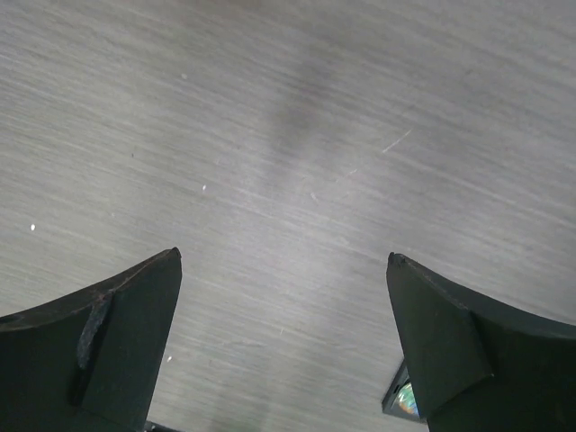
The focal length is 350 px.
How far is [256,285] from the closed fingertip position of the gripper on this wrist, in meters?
0.195

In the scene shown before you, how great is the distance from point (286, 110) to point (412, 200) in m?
0.130

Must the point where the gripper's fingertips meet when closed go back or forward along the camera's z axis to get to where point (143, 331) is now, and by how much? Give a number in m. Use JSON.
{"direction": "back", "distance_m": 0.039}

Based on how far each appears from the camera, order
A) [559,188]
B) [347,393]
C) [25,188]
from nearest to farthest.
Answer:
[559,188]
[25,188]
[347,393]

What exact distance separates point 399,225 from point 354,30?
162 mm

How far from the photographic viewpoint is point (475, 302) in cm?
8.9

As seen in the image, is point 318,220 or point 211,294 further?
point 211,294

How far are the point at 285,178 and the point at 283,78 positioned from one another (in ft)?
0.262

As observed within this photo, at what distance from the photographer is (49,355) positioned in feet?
0.222

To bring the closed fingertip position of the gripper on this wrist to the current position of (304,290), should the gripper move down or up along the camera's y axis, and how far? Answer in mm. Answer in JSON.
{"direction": "down", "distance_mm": 53}

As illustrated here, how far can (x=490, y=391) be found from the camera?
7.3 centimetres

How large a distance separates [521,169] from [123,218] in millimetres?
347

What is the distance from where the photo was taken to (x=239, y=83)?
10.92 inches

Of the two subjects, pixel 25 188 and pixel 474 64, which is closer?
pixel 474 64

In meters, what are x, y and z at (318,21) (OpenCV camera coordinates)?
(0.021, -0.145, 0.260)

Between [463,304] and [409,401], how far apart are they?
1.071 feet

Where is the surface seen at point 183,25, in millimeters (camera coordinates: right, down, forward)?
(-81, -145, 266)

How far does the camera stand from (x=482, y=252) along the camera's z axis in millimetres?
313

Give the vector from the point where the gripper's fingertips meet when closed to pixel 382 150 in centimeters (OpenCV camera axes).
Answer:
(8.0, -7.1, 13.9)

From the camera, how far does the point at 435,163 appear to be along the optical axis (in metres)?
0.290

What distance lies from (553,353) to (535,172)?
0.947ft

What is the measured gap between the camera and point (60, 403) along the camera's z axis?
0.073 metres

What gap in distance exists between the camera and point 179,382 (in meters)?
0.380

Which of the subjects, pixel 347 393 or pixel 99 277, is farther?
pixel 347 393

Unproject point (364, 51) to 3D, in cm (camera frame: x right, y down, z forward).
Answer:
(5.7, -12.4, 26.5)

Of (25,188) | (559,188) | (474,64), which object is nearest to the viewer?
(474,64)

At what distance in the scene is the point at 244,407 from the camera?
0.388 m
